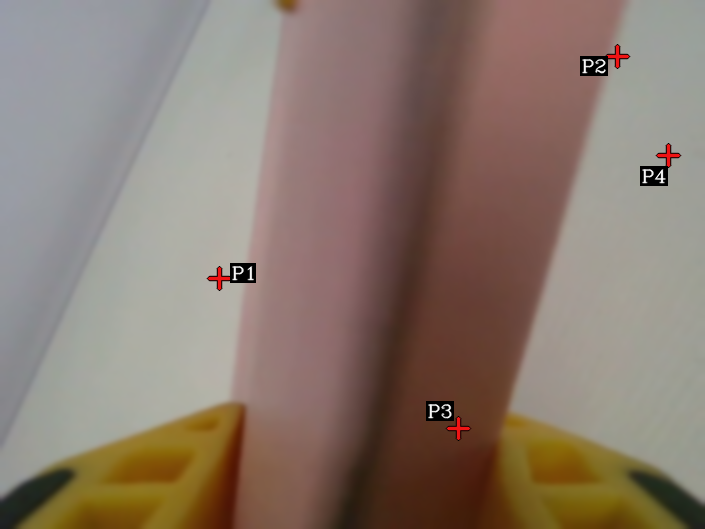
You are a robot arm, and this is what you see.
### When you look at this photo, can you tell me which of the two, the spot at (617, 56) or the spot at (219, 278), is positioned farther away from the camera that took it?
spot at (219, 278)

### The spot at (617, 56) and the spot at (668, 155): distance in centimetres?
5.7

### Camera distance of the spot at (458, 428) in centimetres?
6.5

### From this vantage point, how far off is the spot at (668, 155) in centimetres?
17.4

